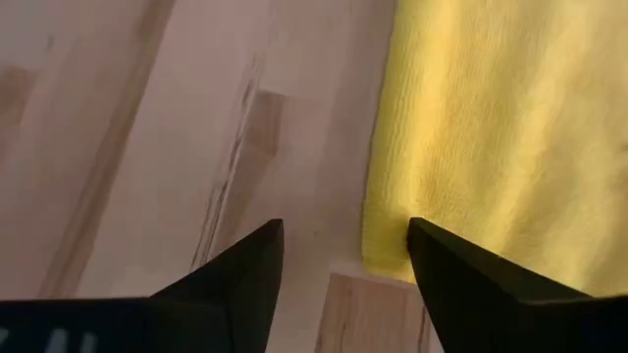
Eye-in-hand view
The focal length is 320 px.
[request] Is the spot at pixel (540, 99) nearer to the camera than the spot at pixel (226, 280), or the other way round? Reply in plain English.
[reply] It's the spot at pixel (226, 280).
[request] Compute the depth of the spot at pixel (238, 164) in camera coordinates. I need it in inches. Reply in plain English.
[reply] Approximately 4.8 inches.
[request] Depth of the spot at pixel (342, 178) from the viewer? I need it in inches. Reply in plain English.
[reply] 4.8 inches or so.
[request] For this image, determine the depth of the spot at pixel (331, 271). I need it in inches. Reply in plain English.
[reply] I'd say 4.6 inches.
[request] Give me the depth of the spot at pixel (88, 26). I need it in inches. Reply in plain English.
[reply] Depth: 5.1 inches.
